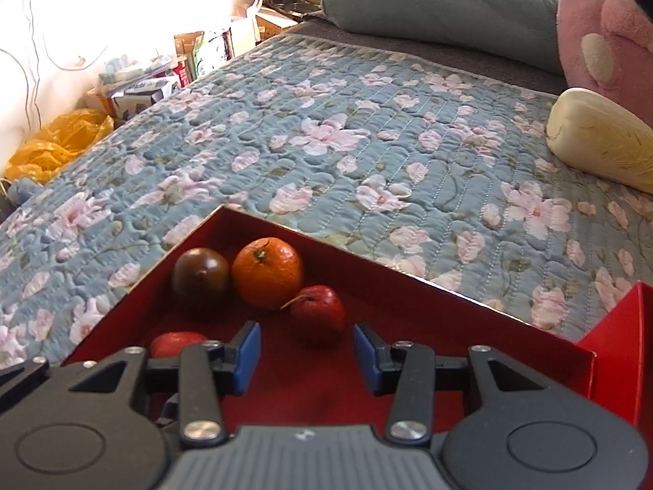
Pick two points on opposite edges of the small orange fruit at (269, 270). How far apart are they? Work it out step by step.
Physical span ≈ 3.9 cm
Opposite edges: (242, 298), (293, 247)
Span in pixels = √((293 - 242)² + (298 - 247)²) = 72 px
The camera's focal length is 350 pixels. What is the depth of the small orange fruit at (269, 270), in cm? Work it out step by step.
Distance from the camera = focal length · physical span / span in pixels = 350 · 3.9 / 72 = 19.0 cm
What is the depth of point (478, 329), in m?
0.161
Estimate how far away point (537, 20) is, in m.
0.394
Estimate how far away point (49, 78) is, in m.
0.894
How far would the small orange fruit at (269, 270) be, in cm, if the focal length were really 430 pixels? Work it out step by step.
Distance from the camera = focal length · physical span / span in pixels = 430 · 3.9 / 72 = 23.3 cm
